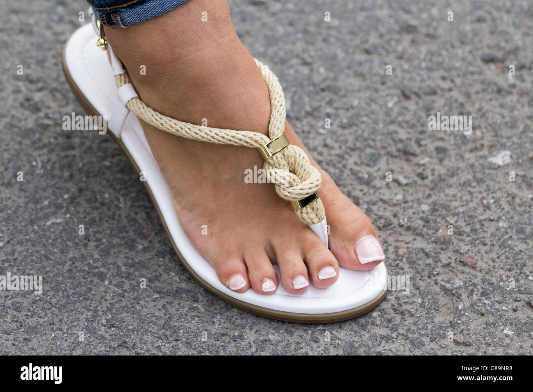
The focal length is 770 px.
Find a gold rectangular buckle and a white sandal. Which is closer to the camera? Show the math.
Gold rectangular buckle: pixel (274, 146), depth ≈ 41.9 cm
White sandal: pixel (140, 154), depth ≈ 47.1 cm
Comparison: 41.9 < 47.1
Closer to the camera: gold rectangular buckle
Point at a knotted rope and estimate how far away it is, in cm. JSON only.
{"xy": [274, 167], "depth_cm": 42.0}
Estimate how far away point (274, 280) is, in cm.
42.4
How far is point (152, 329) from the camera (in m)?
0.420
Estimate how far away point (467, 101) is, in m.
0.552
